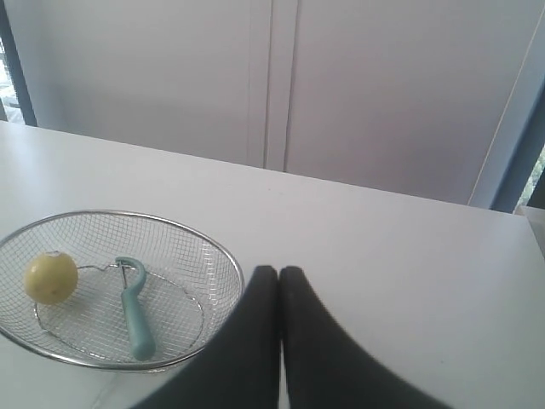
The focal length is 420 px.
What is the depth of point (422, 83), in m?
0.88
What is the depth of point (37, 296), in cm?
46.9
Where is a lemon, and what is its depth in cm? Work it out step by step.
Pixel: (49, 280)
Edge pixels: (51, 252), (51, 303)
Apparent size = 303 − 252 = 51 px
Real size ≈ 5.7 cm
Distance = focal length × real size ÷ apparent size = 420 × 5.7 ÷ 51 = 46.9 cm
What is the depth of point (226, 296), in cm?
48.4
